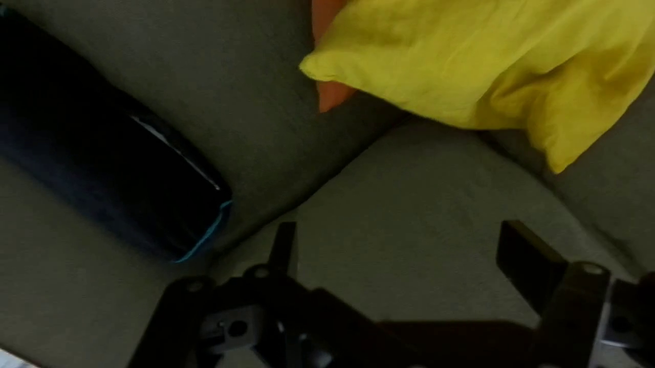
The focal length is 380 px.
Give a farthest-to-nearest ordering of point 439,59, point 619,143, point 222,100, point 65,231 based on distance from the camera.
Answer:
point 222,100
point 65,231
point 619,143
point 439,59

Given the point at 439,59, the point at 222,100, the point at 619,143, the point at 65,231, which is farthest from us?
the point at 222,100

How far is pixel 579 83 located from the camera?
17.63 inches

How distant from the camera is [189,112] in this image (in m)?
0.624

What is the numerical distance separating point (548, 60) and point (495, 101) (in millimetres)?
86

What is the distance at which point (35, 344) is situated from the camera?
0.477 meters

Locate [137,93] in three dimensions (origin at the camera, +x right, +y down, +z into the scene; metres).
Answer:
(-0.306, -0.148, 0.600)

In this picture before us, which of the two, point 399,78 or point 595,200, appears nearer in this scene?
point 399,78

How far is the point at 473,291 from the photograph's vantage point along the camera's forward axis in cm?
45.3

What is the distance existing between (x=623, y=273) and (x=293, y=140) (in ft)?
1.662

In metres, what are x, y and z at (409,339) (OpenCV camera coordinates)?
(0.019, 0.036, 0.088)

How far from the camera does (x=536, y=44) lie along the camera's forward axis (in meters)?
0.387

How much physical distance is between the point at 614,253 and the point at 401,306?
10.37 inches

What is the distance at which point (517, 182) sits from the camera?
0.516m

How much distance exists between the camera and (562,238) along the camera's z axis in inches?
18.29

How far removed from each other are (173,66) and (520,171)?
54.4 centimetres

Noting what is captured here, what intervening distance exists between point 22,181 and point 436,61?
558 mm

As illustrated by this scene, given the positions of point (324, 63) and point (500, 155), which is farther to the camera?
point (500, 155)

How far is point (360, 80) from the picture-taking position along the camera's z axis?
41.2 centimetres

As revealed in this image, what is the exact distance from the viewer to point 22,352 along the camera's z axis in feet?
1.543

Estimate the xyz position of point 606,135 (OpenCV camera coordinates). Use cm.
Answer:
(34.1, -6.3, 46.5)

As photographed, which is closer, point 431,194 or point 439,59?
point 439,59

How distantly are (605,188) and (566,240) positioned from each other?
0.080 m
